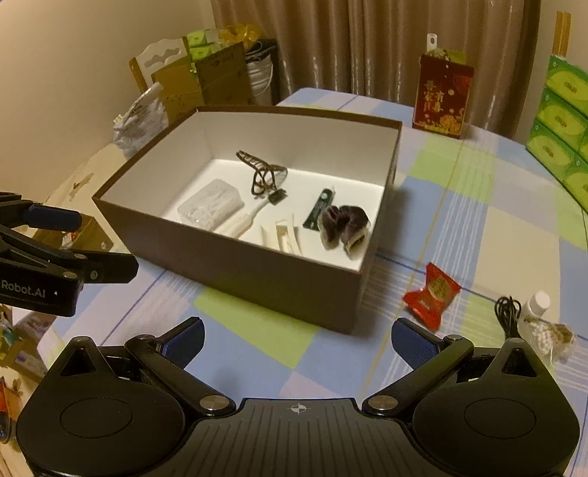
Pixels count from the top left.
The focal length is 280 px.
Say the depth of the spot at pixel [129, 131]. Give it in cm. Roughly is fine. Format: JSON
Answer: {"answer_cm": 90}
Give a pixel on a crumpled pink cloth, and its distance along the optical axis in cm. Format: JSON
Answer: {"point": null, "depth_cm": null}
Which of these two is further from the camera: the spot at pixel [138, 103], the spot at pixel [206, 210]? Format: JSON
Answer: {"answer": "spot at pixel [138, 103]"}
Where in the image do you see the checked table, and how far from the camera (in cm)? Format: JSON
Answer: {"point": [472, 201], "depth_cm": 38}
